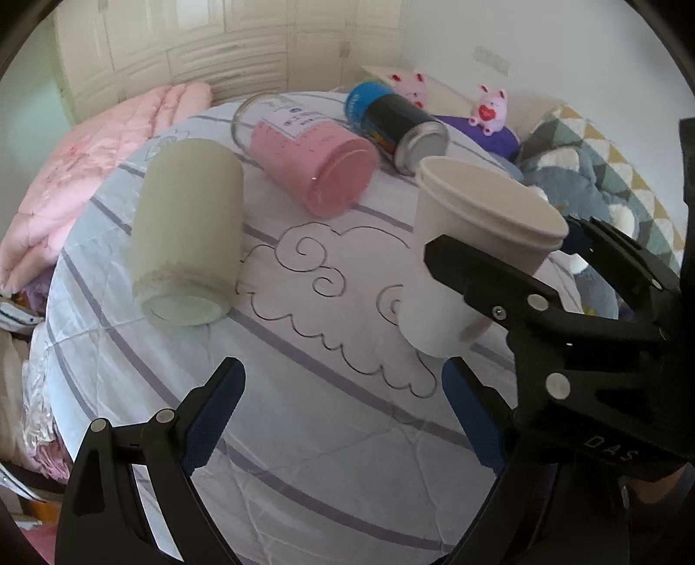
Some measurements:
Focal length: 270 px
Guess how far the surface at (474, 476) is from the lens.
11.2 cm.
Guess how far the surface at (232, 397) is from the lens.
9.5 cm.
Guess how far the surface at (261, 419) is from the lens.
12.6 cm.
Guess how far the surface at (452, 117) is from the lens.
64.0 cm.
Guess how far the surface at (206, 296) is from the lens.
12.1 cm.
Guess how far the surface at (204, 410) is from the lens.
7.4 cm.
